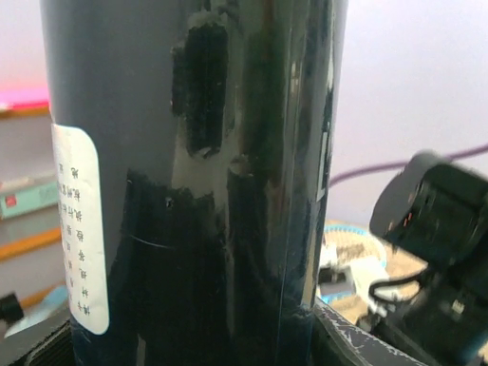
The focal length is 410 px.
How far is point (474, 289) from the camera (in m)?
0.28
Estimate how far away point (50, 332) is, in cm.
10.4
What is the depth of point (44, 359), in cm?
9.7
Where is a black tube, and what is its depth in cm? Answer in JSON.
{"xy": [193, 83], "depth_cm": 6.5}
